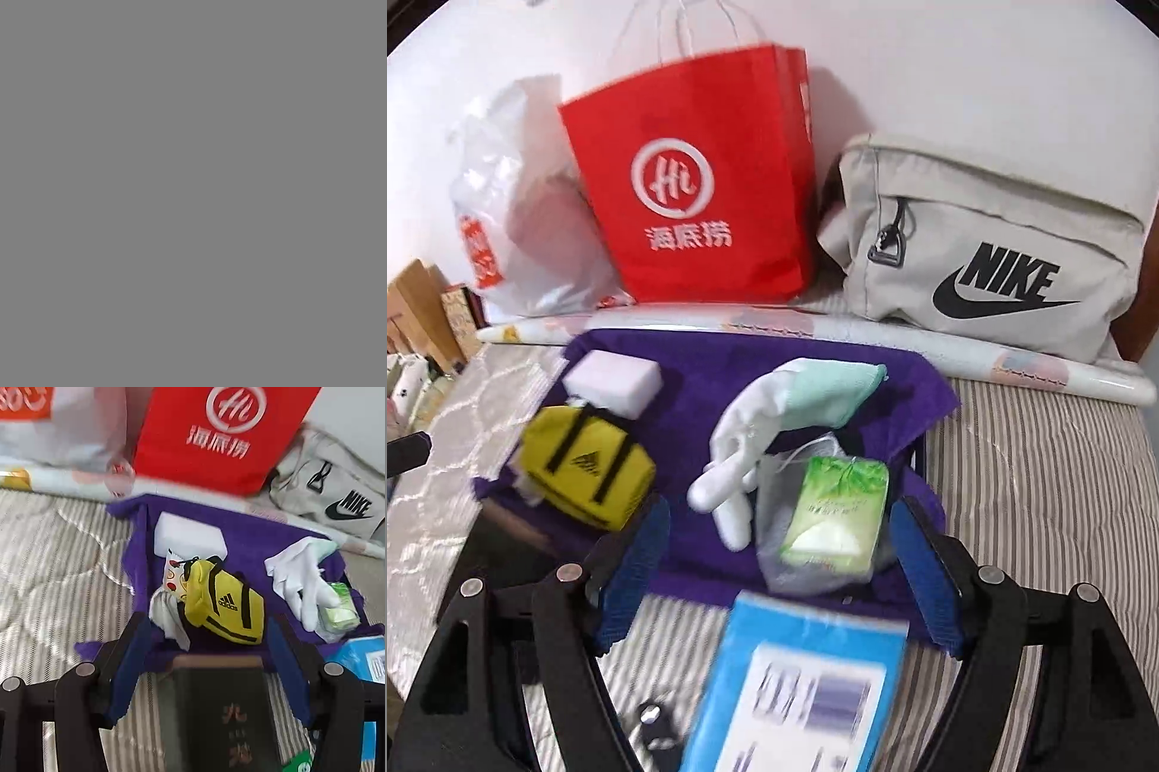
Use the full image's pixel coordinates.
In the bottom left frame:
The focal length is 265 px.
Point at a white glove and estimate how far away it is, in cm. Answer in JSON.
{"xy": [295, 575], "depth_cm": 33.2}
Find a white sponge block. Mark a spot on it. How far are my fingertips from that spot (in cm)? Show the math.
Where the fingertips would meet: at (208, 619), depth ≈ 13.1 cm
White sponge block: at (190, 532), depth ≈ 31.0 cm
Ahead = object depth - fingertip depth = 31.0 - 13.1 = 17.9 cm
Right of the fingertips ≈ -2.2 cm
Down from the fingertips ≈ -5.7 cm
Straight-line distance = √(ahead² + right² + down²) = √(17.9² + (-2.2)² + (-5.7)²) = 18.9 cm
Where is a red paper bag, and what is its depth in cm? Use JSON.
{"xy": [227, 411], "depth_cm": 33.4}
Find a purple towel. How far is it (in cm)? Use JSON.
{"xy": [248, 534], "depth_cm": 38.5}
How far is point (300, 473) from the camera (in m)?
0.45
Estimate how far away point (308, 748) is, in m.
0.22
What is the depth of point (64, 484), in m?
0.29
